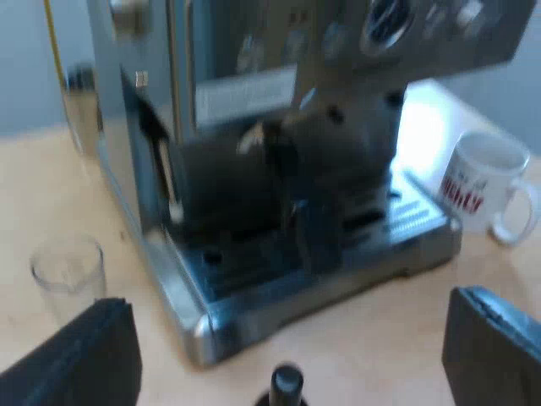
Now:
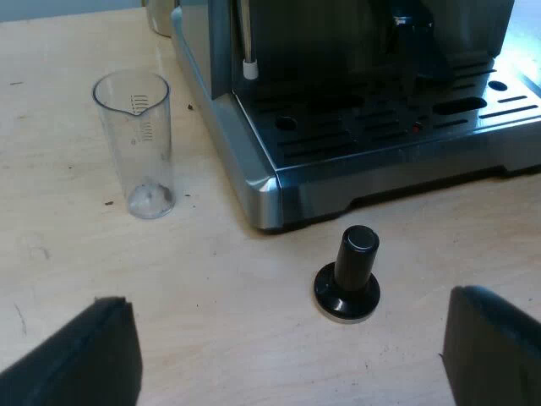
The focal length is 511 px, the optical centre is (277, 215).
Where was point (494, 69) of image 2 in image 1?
[389, 176]
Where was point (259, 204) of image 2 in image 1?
[194, 344]
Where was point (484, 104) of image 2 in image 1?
[384, 214]
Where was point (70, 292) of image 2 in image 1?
out of view
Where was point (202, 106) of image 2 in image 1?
[133, 237]
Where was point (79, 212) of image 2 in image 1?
hidden
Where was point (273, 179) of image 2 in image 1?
[205, 317]
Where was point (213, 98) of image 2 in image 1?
[143, 234]
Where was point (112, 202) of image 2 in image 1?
hidden
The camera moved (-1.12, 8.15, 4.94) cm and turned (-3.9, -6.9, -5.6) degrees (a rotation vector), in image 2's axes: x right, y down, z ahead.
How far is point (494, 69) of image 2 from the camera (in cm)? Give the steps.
Match in image 1: (389, 176)
Lens distortion: small
Without the rotation = (389, 176) rotated by (3.9, 6.9, 5.6) degrees = (462, 154)
Disparity in y = 154 - 69 = 85 px
Pixels from centre = 154 - 215 = -61 px
Depth = (focal length × move down - pixels from centre × move ahead) / disparity = (511 × 8.15 - (-61) × 4.94) / 85 = (4164.65 - (-301.34)) / 85 = 4465.99 / 85 = 52.5 cm
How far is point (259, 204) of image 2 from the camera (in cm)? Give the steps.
Match in image 1: (194, 344)
Lens distortion: small
Without the rotation = (194, 344) rotated by (3.9, 6.9, 5.6) degrees = (247, 301)
Disparity in y = 301 - 204 = 97 px
Pixels from centre = 301 - 215 = 86 px
Depth = (focal length × move down - pixels from centre × move ahead) / disparity = (511 × 8.15 - 86 × 4.94) / 97 = (4164.65 - 424.84) / 97 = 3739.81 / 97 = 38.6 cm
